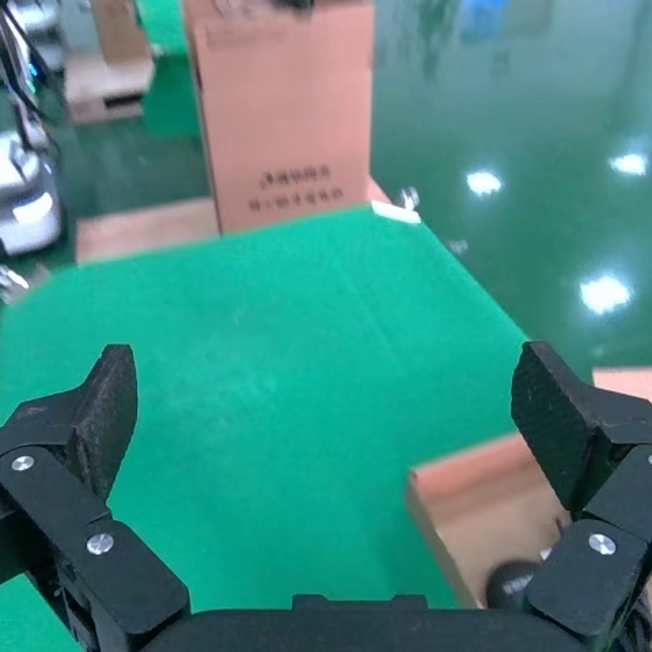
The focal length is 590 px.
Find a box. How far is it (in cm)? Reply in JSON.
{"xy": [280, 61], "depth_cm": 125.7}
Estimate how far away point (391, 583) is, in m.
0.470
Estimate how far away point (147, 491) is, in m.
0.542
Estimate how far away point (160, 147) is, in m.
2.537
